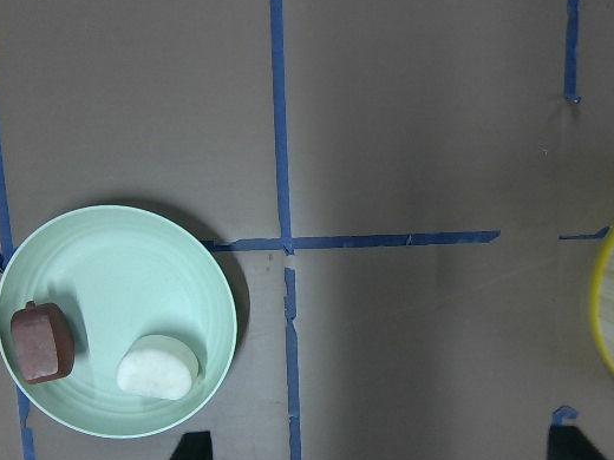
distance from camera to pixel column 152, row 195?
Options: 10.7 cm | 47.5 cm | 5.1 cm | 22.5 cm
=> 47.5 cm
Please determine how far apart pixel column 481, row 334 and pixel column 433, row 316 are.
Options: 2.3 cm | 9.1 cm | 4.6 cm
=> 4.6 cm
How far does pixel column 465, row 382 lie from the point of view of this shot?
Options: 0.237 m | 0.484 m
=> 0.484 m
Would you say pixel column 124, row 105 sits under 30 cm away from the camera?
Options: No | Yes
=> No
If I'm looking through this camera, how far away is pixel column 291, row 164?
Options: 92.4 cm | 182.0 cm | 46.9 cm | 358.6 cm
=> 46.9 cm
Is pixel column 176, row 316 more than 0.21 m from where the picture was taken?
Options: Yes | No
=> Yes
